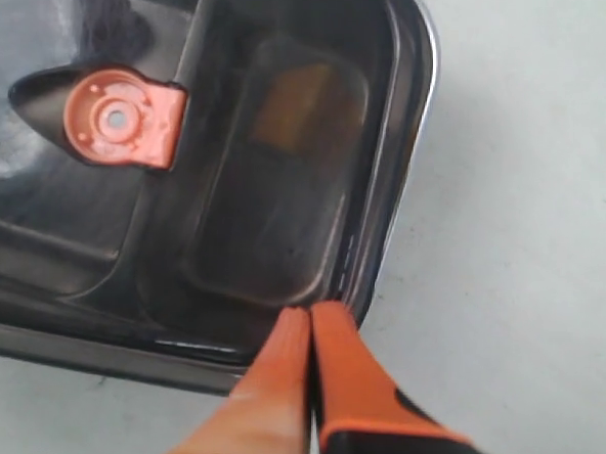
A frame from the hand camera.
- Tell me the distance from the viewpoint to the surface at [300, 218].
[1] 23.1 cm
[2] 11.0 cm
- [1]
- Measure the straight-line distance from the surface at [19, 66] to the surface at [81, 436].
[1] 16.7 cm
[2] 48.9 cm
[3] 28.6 cm
[4] 83.5 cm
- [1]
- Are the camera and the surface at [316, 372] separated by more than 6.7 cm?
[1] Yes
[2] No
- [1]
